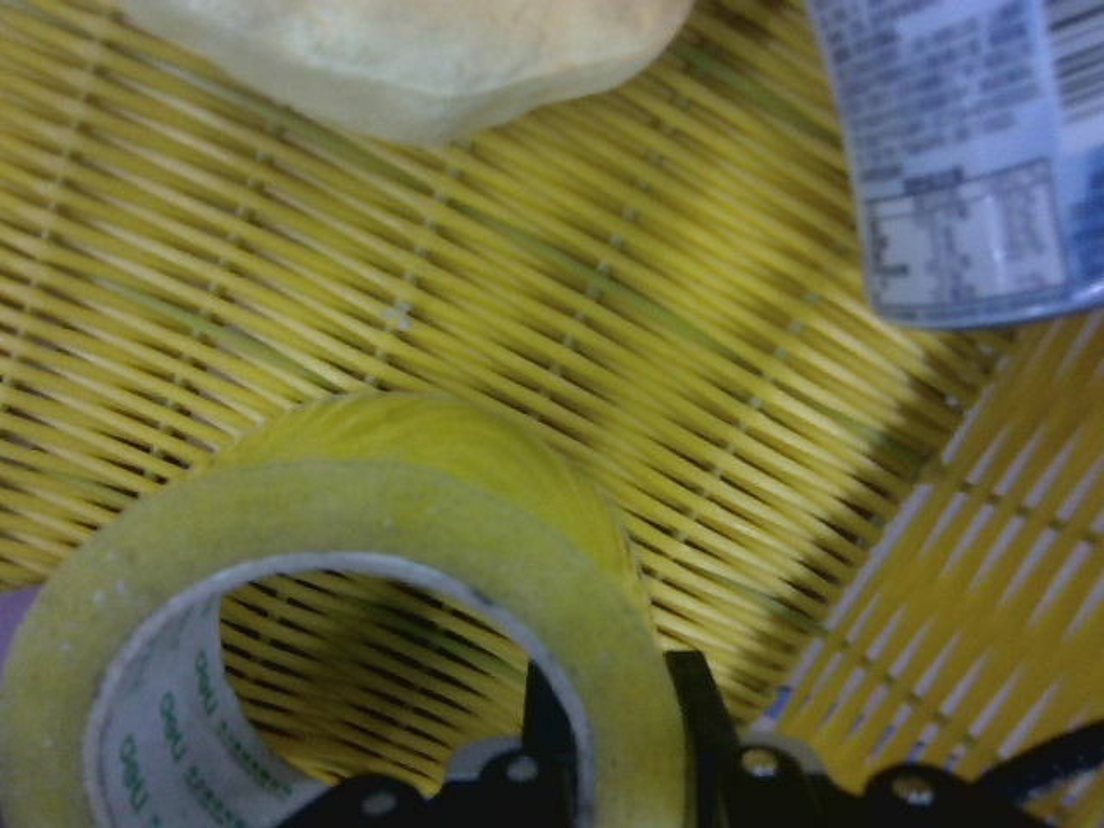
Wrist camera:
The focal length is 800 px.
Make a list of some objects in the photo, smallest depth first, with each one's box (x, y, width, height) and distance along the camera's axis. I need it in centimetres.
metal can: [807, 0, 297, 328]; 10.5 cm
yellow woven basket: [0, 0, 1104, 785]; 15.7 cm

